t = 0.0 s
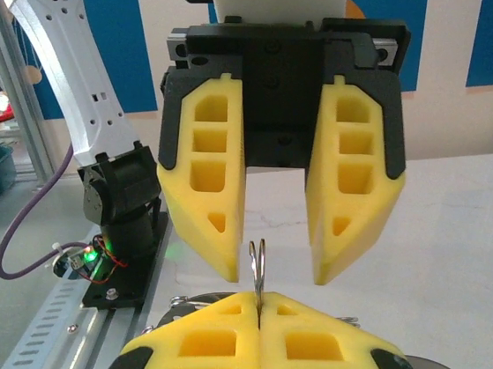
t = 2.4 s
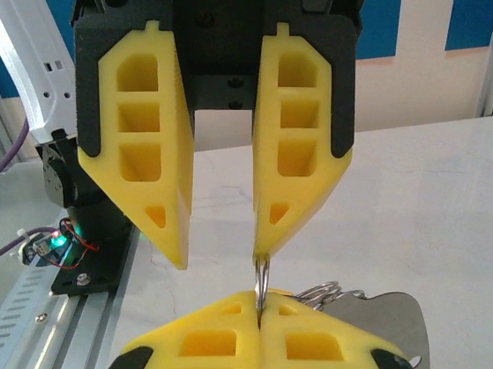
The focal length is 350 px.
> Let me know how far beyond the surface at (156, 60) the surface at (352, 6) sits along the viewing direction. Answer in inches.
1.1
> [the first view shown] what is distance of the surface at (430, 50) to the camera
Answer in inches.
26.6
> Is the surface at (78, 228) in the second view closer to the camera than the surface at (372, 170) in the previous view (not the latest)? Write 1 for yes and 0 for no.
0
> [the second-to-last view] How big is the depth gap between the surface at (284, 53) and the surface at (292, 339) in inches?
2.4
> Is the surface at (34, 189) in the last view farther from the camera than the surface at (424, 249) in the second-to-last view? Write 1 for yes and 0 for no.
1
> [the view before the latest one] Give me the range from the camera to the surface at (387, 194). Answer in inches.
4.0
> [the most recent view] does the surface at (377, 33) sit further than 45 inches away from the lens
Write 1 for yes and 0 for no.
0
